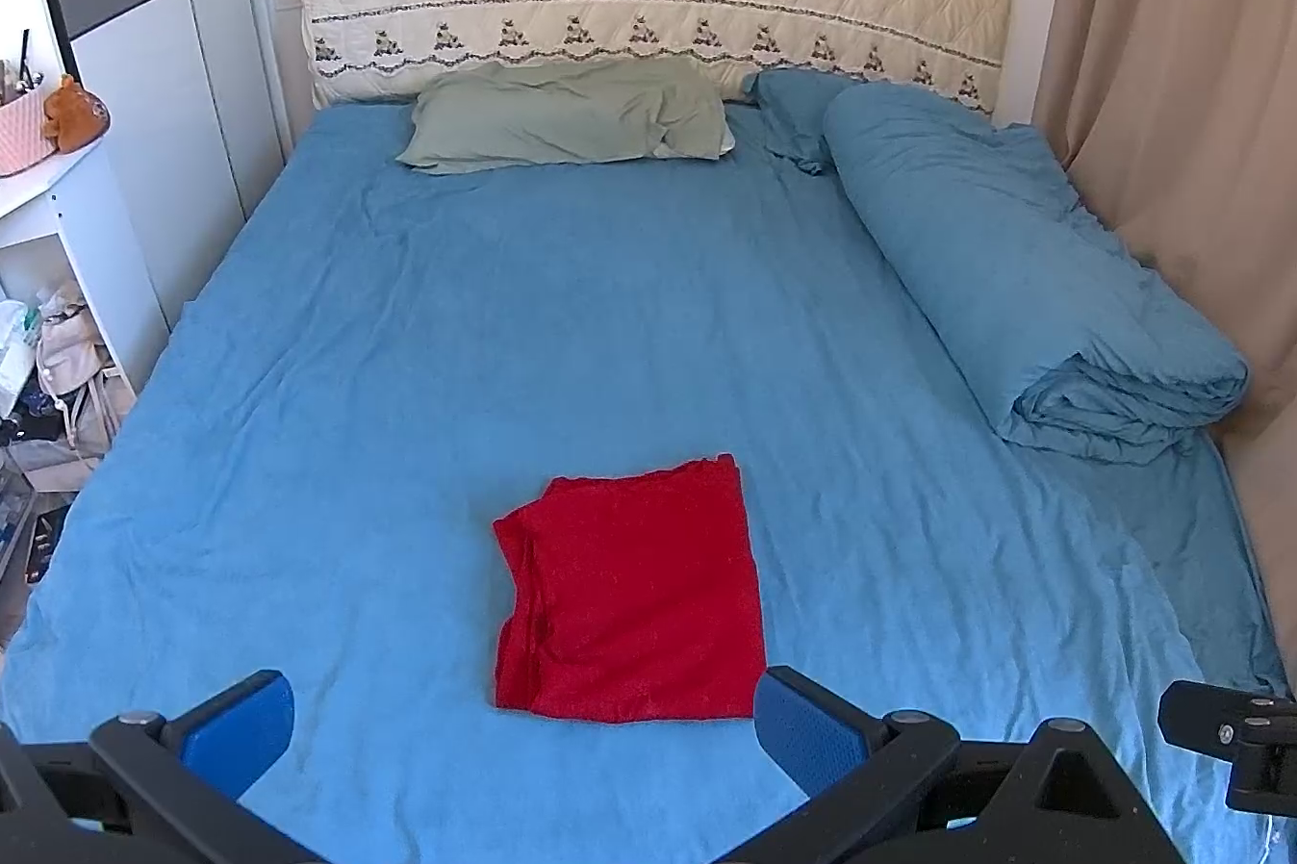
Operator: The red garment: how wide? Use a full sentence.
Robot: In reality, the red garment is 233 mm wide.
Operator: When you look at this photo, can you tell me which of the two, the rolled blue duvet or the green pillow, is positioned farther away from the camera that took it? Use a full sentence.
Robot: Ranking the rolled blue duvet and the green pillow by depth, the farther comes out as the green pillow.
Operator: The blue bedsheet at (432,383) and the red garment: which one is nearer to the camera? Use a full sentence.
Robot: Of the two, the blue bedsheet and the red garment, the one nearest the camera is the red garment.
